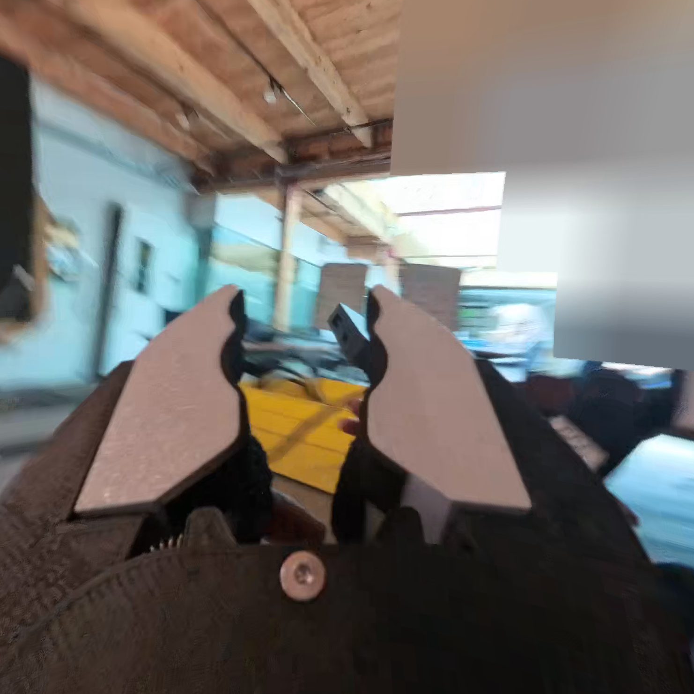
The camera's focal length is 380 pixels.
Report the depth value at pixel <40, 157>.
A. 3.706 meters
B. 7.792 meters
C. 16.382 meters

A.

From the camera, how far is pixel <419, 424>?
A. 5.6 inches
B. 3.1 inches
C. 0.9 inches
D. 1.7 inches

B.

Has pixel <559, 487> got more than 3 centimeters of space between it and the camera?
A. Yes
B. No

A.

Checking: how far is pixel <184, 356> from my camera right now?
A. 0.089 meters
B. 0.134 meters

A.

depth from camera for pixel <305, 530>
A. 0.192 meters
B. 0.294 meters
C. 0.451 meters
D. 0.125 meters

A.

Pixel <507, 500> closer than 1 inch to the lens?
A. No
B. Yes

A.

